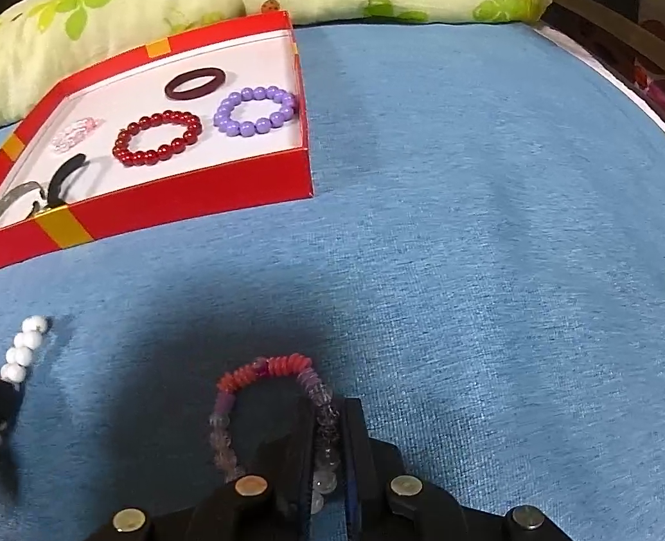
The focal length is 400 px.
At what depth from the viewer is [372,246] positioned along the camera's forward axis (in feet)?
0.57

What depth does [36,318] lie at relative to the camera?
0.15 meters

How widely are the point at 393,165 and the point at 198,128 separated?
12.6 cm

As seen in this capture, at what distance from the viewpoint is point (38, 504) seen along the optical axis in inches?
4.29

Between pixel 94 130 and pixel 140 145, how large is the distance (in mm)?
81

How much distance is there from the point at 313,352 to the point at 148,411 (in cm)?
6.9

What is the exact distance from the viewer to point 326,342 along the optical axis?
0.481 feet

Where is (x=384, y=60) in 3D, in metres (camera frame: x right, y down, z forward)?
(0.045, -0.181, 0.303)

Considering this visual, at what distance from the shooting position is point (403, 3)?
1.121ft

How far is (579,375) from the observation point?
132 mm

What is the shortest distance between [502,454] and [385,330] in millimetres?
64

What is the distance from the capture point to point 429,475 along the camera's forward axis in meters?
0.11

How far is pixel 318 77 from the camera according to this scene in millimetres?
286

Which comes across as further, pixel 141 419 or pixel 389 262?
pixel 389 262

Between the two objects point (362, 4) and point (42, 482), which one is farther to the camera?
point (362, 4)

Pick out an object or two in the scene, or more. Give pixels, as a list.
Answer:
- mixed red-and-clear bracelet (274,370)

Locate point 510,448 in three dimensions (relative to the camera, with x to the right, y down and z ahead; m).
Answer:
(0.062, 0.060, 0.117)

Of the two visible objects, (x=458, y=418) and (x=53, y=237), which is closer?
(x=458, y=418)
